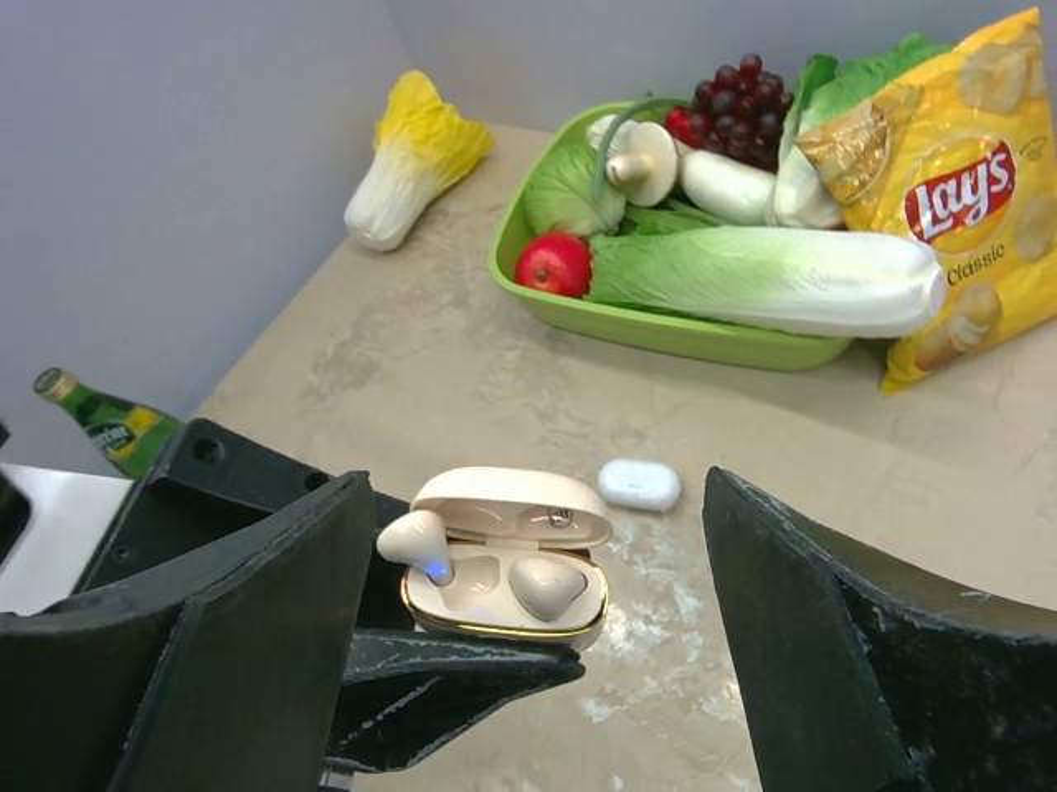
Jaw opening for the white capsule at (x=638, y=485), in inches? 1.4 inches
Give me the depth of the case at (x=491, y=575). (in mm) 169 millimeters
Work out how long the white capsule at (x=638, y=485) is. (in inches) 2.6 inches
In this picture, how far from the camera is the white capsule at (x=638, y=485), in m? 0.515 meters
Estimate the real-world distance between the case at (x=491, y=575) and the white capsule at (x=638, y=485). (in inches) 14.1 inches
